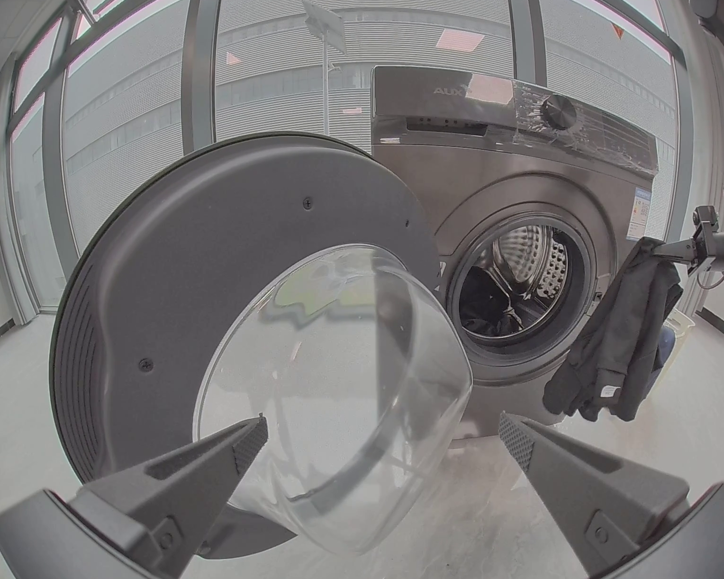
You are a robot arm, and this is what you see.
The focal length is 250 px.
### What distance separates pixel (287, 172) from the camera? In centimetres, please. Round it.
Approximately 13 cm.

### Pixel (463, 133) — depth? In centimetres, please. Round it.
The camera is 30 cm from pixel (463, 133).

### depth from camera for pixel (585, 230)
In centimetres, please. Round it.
Approximately 35 cm.

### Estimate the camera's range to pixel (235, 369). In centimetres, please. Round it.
14 cm from the camera.

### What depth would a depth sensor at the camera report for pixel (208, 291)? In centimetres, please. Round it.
The depth is 12 cm.

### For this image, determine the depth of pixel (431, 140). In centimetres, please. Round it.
I'd estimate 31 cm.

